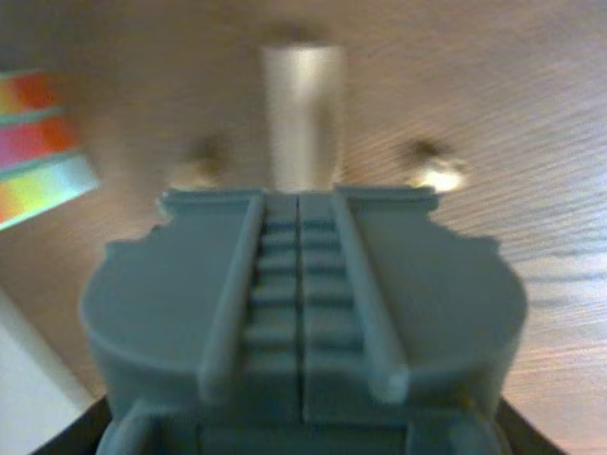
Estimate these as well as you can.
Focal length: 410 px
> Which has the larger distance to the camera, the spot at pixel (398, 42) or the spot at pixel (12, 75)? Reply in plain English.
As for the spot at pixel (398, 42) and the spot at pixel (12, 75), the farther away is the spot at pixel (12, 75).
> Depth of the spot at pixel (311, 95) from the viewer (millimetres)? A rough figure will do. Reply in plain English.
The spot at pixel (311, 95) is at a depth of 133 millimeters.
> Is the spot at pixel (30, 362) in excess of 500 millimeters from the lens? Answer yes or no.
no
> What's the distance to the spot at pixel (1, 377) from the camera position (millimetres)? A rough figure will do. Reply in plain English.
The camera depth at the spot at pixel (1, 377) is 240 millimeters.
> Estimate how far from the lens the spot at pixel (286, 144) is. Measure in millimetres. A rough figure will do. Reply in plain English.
From the lens, the spot at pixel (286, 144) is about 143 millimeters away.
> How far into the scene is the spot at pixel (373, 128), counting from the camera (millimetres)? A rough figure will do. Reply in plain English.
The distance between the camera and the spot at pixel (373, 128) comes out to 133 millimeters.
